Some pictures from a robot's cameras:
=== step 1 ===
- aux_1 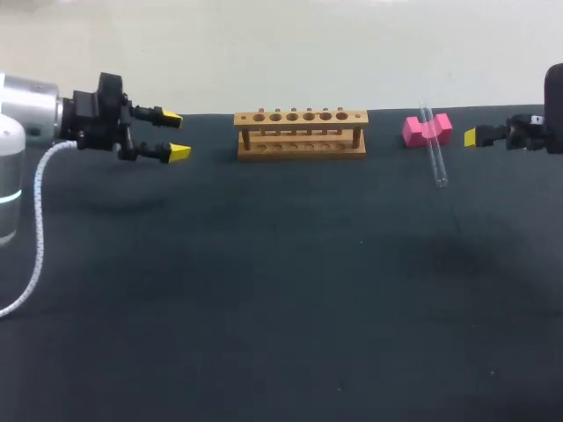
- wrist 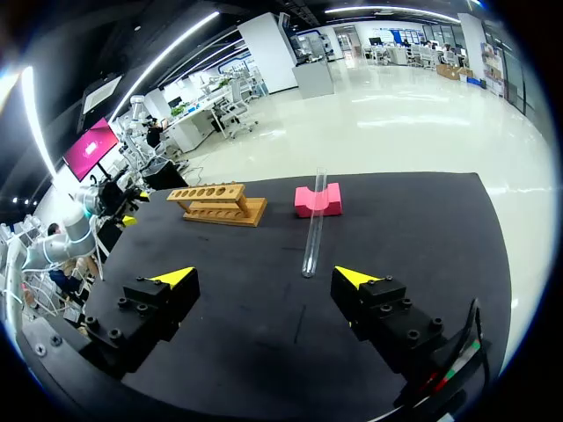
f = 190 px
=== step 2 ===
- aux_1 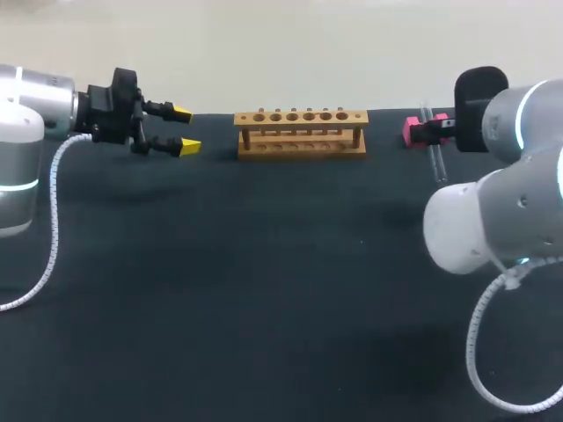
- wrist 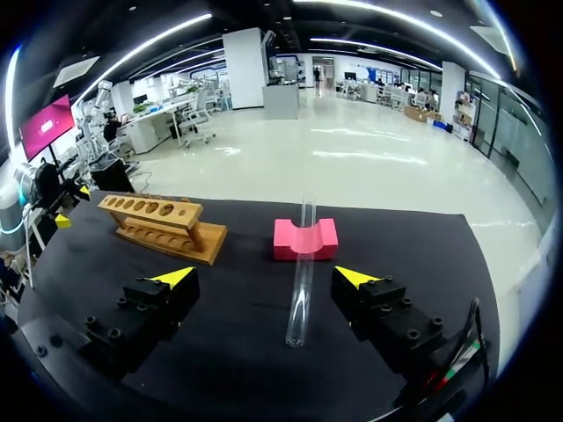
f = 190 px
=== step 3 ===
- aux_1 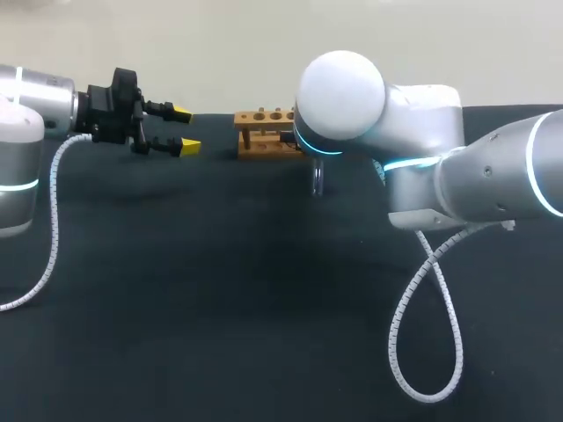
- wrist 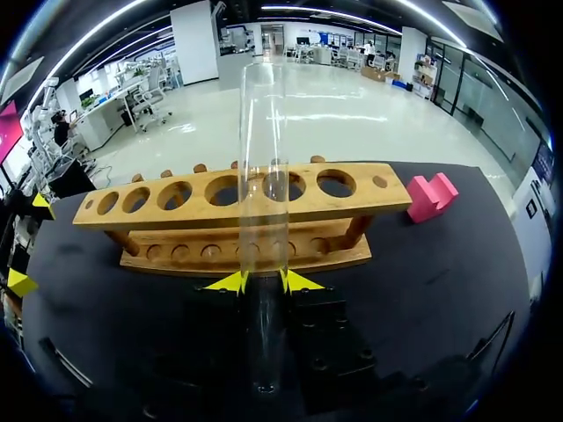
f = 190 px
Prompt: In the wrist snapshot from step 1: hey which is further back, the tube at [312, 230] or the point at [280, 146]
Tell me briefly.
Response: The point at [280, 146].

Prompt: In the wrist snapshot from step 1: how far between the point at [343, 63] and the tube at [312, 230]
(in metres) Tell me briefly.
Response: approx 6.50 meters

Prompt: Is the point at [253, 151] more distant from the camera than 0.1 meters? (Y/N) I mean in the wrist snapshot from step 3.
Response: N

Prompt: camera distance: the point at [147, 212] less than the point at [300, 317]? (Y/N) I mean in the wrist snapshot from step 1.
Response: N

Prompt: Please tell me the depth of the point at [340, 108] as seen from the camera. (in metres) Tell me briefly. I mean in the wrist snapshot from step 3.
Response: Around 2.35 meters.

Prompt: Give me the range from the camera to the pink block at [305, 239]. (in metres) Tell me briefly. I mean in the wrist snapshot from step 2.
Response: It's 0.24 meters away.

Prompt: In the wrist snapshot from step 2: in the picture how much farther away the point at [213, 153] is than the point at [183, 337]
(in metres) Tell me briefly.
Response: My estimate is 2.37 meters.

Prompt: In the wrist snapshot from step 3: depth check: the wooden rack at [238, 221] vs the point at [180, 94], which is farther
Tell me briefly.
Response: The point at [180, 94], I'd say.

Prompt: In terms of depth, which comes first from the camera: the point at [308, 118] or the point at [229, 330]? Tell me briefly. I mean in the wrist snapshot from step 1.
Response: It's the point at [229, 330].

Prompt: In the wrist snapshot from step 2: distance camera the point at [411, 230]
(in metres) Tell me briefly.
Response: It's 0.26 meters away.

